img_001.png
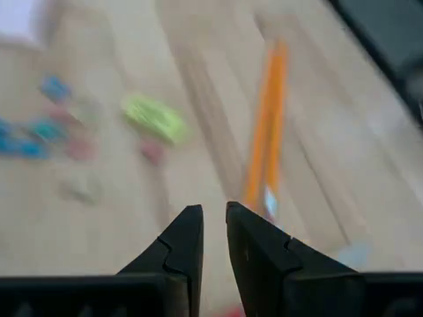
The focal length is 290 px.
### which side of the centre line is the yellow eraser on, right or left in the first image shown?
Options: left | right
left

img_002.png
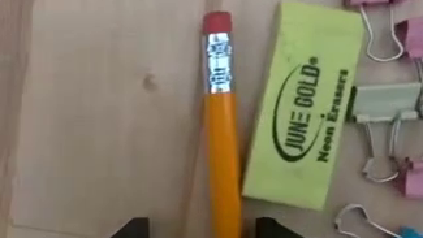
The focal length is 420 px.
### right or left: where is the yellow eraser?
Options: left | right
right

